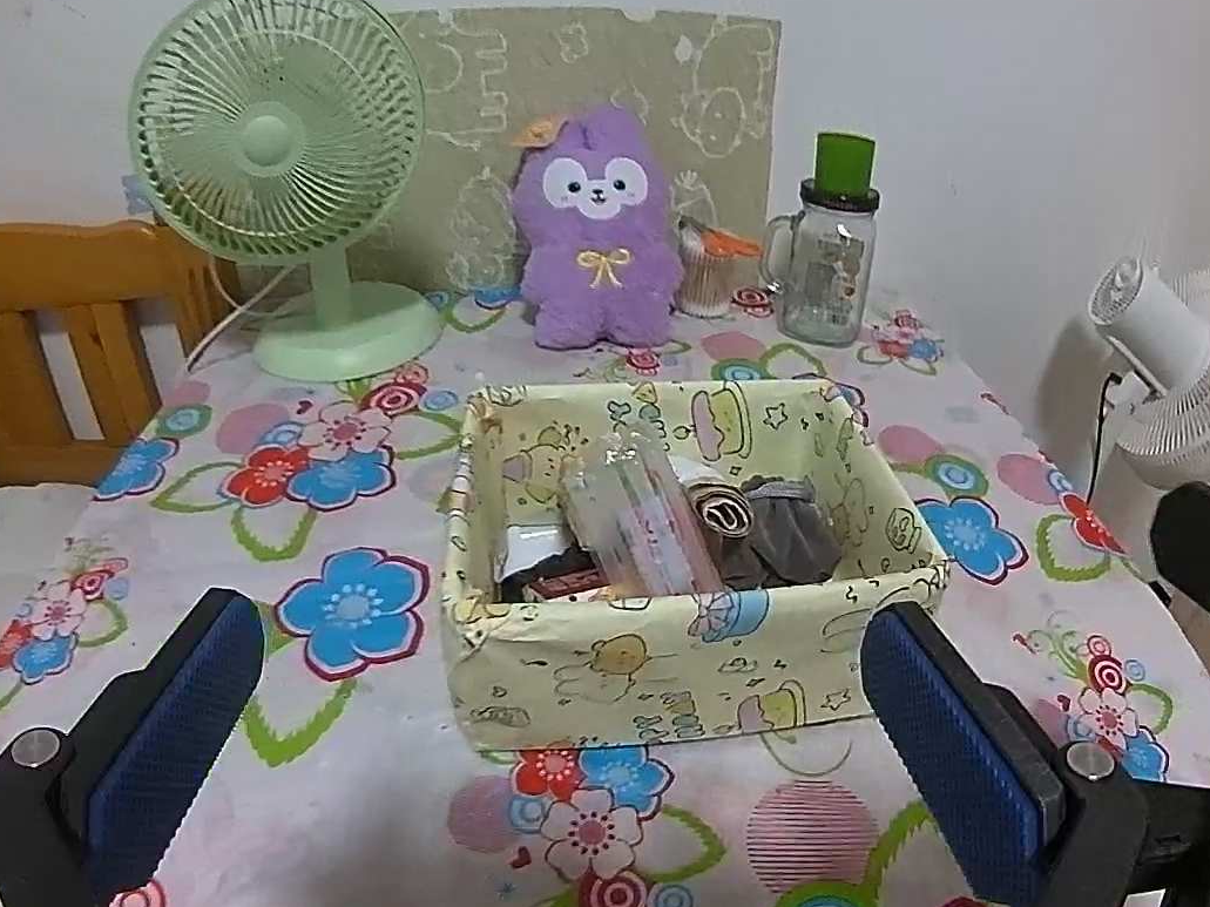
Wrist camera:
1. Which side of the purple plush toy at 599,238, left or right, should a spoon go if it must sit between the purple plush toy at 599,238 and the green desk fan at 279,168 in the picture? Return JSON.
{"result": "left"}
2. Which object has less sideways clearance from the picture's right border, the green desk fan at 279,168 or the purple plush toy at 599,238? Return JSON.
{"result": "the purple plush toy"}
